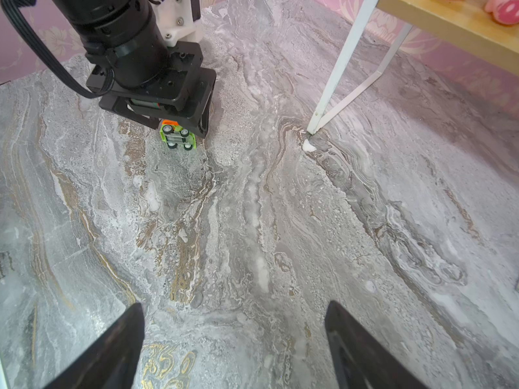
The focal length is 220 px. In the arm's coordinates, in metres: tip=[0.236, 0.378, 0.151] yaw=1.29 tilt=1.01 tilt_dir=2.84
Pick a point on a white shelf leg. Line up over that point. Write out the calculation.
White shelf leg: at (334, 76)
Spot straight below the gripper: (227, 325)
Offset right in the image ~ 0.115 m
Offset up in the image ~ 0.226 m
Image right, in the arm's axes = (cos(yaw), sin(yaw)) = (cos(1.29), sin(1.29)) = (0.277, 0.961)
Image up, in the arm's axes = (-sin(yaw), cos(yaw)) = (-0.961, 0.277)
Move = offset right * image right + offset up * image up = 0.115 * (0.277, 0.961) + 0.226 * (-0.961, 0.277) = (-0.185, 0.173) m
Goal = tip + move = (0.236, 0.378) + (-0.185, 0.173) = (0.051, 0.551) m
Distance to move = sqrt((-0.185)**2 + 0.173**2) = 0.253 m
Lined up before the move (within 0.02 m)? 0.253 >= 0.02, so no
